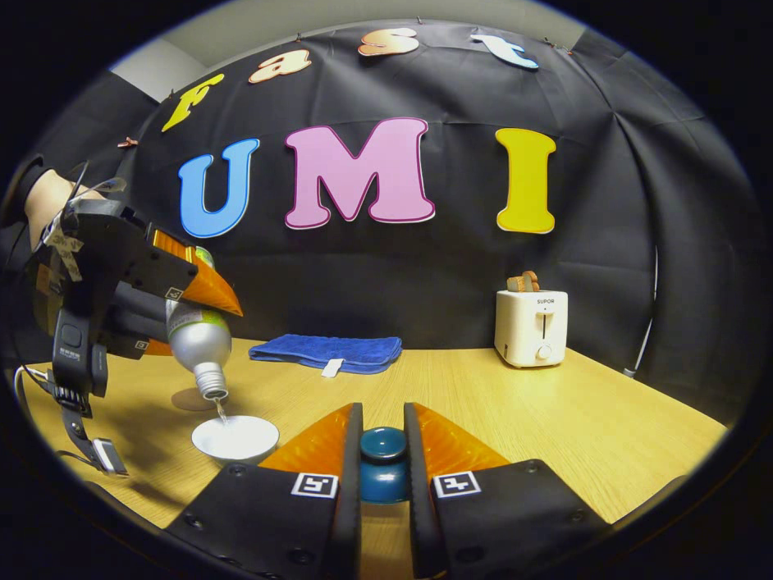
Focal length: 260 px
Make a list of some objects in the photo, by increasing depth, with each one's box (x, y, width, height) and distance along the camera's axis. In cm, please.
1. white bowl: [191, 415, 88, 49], 17.4 cm
2. white toaster: [494, 290, 74, 78], 44.6 cm
3. yellow letter: [496, 128, 60, 106], 48.7 cm
4. blue towel: [249, 334, 152, 40], 54.6 cm
5. pink letter: [286, 117, 149, 112], 55.2 cm
6. blue letter: [178, 139, 81, 99], 63.8 cm

